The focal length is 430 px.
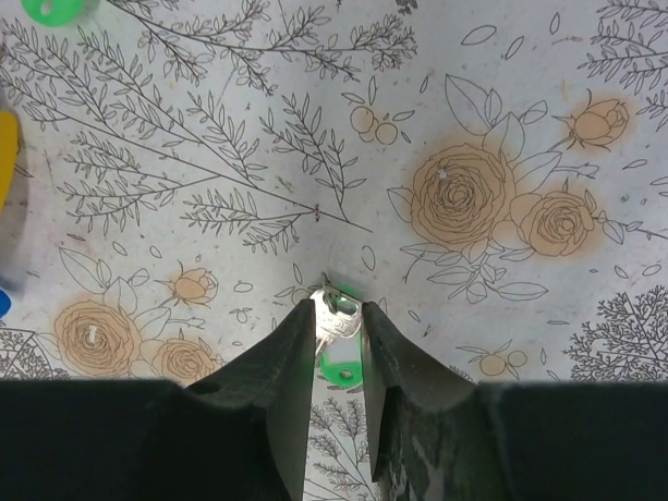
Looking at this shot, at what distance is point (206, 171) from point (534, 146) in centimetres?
12.5

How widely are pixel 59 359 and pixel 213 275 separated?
8.8 centimetres

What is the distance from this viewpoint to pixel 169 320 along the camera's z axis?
0.615 feet

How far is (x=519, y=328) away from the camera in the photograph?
0.180 m

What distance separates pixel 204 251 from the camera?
177mm

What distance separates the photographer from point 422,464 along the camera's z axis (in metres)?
0.051

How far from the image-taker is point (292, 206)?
0.170 m

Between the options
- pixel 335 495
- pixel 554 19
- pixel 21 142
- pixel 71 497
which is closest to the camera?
pixel 71 497

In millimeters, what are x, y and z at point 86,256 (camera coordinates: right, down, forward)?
(-105, 3, 181)

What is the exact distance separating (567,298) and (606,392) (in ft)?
0.526

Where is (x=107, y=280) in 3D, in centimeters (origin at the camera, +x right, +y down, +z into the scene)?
(-9.8, 1.3, 18.4)

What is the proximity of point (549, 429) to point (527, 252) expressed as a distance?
152 mm

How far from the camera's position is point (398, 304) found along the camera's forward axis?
179mm

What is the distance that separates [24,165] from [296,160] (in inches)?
4.32

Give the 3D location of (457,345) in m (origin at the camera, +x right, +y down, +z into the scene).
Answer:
(0.053, 0.041, 0.184)

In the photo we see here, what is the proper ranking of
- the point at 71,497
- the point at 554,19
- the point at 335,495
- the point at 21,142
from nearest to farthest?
1. the point at 71,497
2. the point at 554,19
3. the point at 21,142
4. the point at 335,495

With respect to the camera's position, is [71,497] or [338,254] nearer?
[71,497]

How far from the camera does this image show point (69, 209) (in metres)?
0.175

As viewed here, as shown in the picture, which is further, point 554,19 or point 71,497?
point 554,19

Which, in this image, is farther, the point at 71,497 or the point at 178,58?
the point at 178,58

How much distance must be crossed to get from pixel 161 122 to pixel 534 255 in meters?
0.155

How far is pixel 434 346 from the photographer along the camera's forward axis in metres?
0.184

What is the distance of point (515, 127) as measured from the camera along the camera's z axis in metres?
0.157
